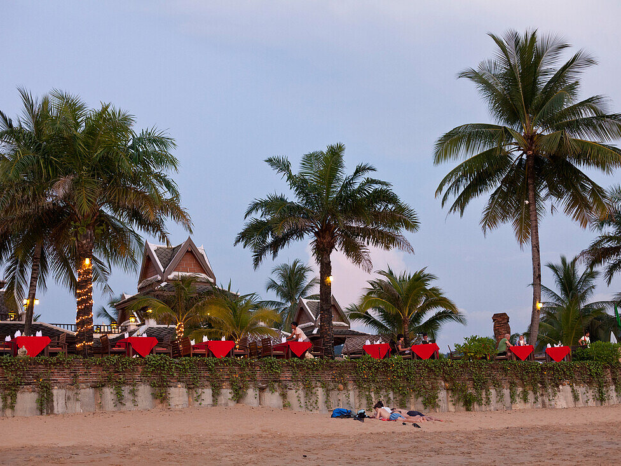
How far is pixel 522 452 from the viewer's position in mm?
11158

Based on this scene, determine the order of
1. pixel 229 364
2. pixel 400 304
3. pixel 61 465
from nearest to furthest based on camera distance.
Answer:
pixel 61 465, pixel 229 364, pixel 400 304

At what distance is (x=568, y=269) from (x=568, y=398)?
20.5 meters

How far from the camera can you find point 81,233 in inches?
643

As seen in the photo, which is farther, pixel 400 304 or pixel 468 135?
pixel 400 304

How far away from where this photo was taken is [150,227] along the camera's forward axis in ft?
63.4

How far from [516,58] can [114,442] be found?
19.7 meters

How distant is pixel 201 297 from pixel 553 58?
16461 mm

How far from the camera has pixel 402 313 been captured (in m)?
29.1

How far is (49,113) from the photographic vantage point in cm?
1918

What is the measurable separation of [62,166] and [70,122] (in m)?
1.15

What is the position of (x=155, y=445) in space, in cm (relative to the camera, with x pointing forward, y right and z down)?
(1095, -261, 357)

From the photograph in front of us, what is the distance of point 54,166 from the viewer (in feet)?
54.9

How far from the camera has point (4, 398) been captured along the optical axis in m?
12.7

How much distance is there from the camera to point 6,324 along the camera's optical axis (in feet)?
84.2

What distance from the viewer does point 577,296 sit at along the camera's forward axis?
3757cm

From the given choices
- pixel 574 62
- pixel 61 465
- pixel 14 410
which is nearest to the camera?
pixel 61 465

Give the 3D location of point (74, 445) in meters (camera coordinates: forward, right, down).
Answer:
(10.69, -3.87, 3.48)

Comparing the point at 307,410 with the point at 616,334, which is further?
the point at 616,334

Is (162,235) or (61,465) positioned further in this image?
(162,235)

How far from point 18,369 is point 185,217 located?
20.4 ft

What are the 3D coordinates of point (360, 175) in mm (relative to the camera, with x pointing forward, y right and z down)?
(20532, 1562, -1821)

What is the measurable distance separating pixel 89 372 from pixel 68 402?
2.46 ft
